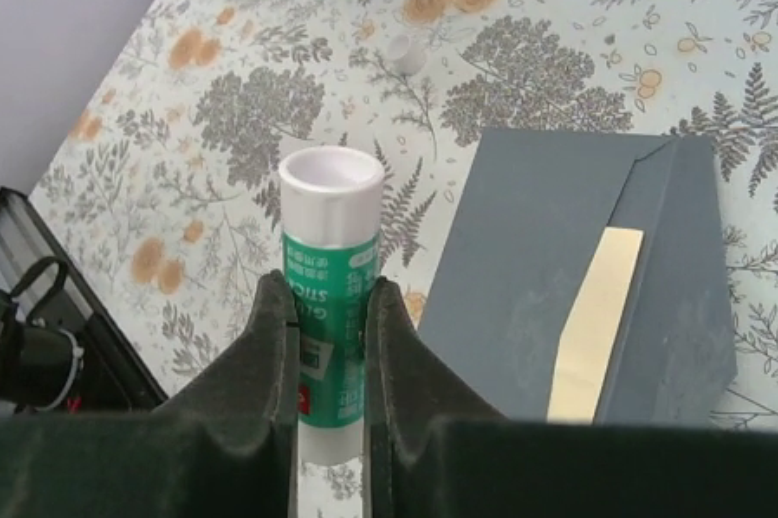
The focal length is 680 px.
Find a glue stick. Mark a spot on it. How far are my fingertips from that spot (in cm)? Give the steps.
Where the fingertips would meet: pixel (339, 294), depth ≈ 14.9 cm
Glue stick: pixel (331, 198), depth ≈ 12.1 cm
Forward = object depth − fingertip depth = 12.1 − 14.9 = -2.8 cm
Right of the fingertips ≈ -0.1 cm
Down from the fingertips ≈ -2.1 cm
Total distance = √(forward² + right² + down²) = √((-2.8)² + (-0.1)² + (-2.1)²) = 3.5 cm
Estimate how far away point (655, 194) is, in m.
0.327
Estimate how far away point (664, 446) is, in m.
0.033
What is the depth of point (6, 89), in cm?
73.5
